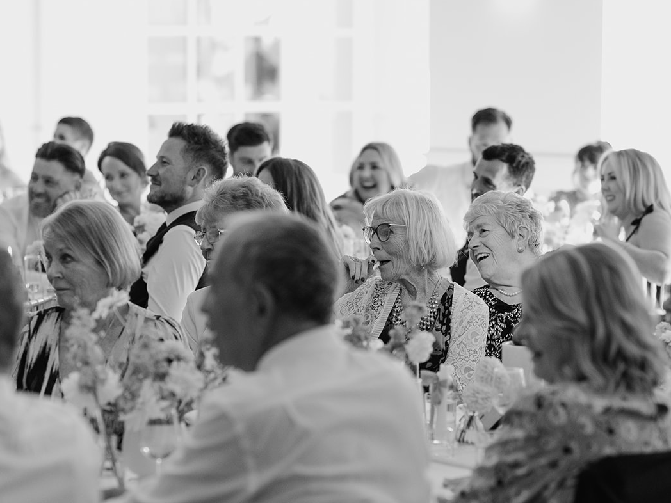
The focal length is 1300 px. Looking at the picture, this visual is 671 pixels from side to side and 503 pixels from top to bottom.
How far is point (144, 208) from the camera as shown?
7895 mm

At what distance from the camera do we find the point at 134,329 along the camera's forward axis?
12.3 feet

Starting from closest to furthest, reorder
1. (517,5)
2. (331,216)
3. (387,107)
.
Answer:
(331,216) → (517,5) → (387,107)

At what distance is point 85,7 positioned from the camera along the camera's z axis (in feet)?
40.7

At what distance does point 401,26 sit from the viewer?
42.1 ft

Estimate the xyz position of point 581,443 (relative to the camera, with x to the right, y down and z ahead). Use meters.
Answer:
(0.44, 0.35, 2.31)

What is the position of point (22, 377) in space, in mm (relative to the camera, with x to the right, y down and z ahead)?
(-909, 366, 3813)

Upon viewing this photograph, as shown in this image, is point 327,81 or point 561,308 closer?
point 561,308

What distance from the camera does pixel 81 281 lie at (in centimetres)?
383

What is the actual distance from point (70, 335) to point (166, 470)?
2.72 feet

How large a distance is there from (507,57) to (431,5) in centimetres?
82

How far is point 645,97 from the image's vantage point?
10.1 metres

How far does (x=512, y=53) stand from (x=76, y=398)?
7687 millimetres

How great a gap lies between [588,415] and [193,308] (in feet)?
7.79

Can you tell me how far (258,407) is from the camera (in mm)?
2038

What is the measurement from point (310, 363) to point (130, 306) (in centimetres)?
174

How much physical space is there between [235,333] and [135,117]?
412 inches

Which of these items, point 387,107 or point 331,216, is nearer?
point 331,216

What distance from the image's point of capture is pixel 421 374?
3764 mm

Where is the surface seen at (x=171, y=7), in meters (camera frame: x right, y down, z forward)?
(-1.57, -2.34, 12.58)

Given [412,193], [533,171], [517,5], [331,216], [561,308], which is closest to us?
[561,308]

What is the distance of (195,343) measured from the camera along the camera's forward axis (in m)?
4.48

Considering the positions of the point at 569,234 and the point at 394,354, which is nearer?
the point at 394,354
